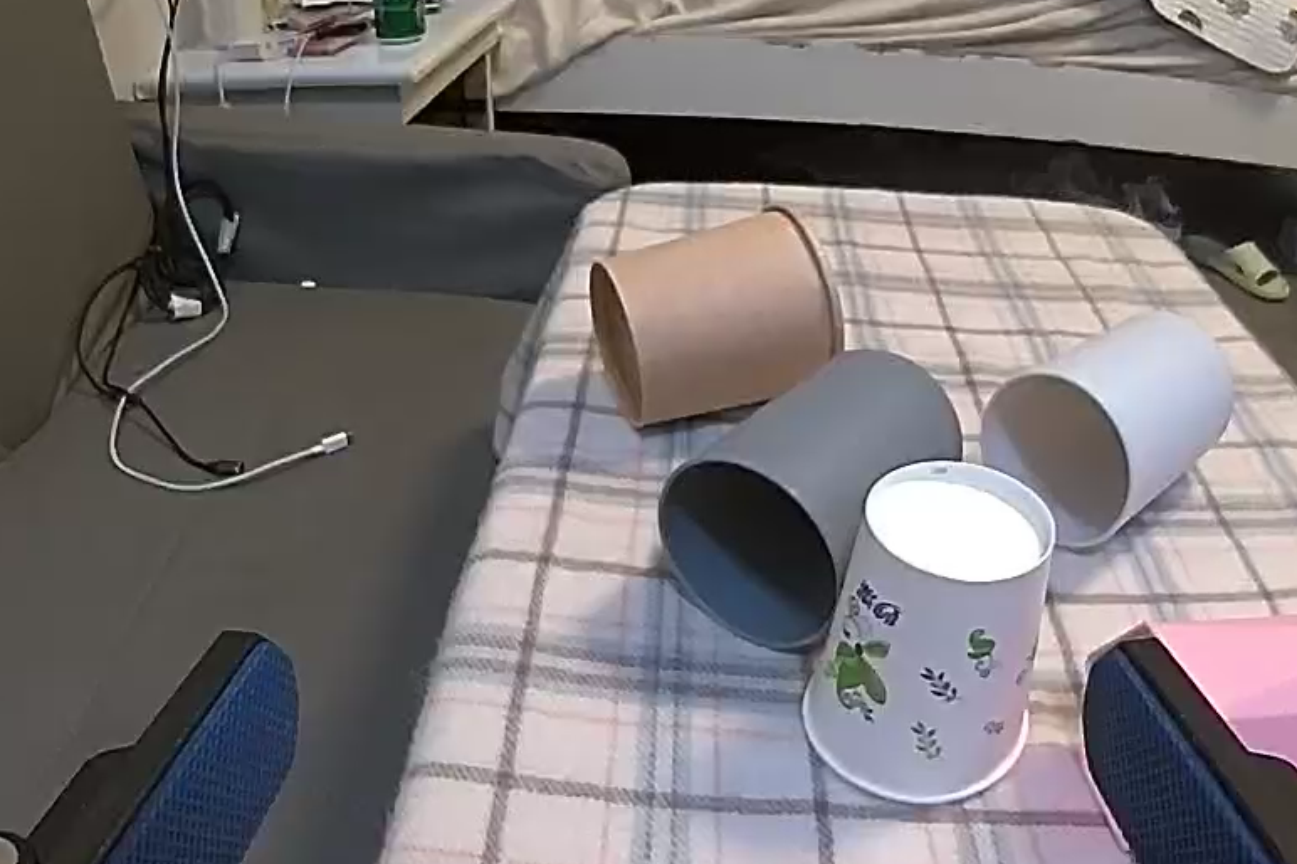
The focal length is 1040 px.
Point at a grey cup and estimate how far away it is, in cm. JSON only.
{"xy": [802, 495], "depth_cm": 30.6}
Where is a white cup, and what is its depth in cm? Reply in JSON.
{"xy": [1113, 419], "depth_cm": 34.6}
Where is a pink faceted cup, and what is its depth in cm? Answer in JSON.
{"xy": [1281, 696], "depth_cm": 23.8}
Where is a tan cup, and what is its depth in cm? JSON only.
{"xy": [718, 310], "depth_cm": 41.7}
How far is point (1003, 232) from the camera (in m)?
0.648
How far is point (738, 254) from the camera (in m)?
0.427
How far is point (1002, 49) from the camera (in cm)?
158.8
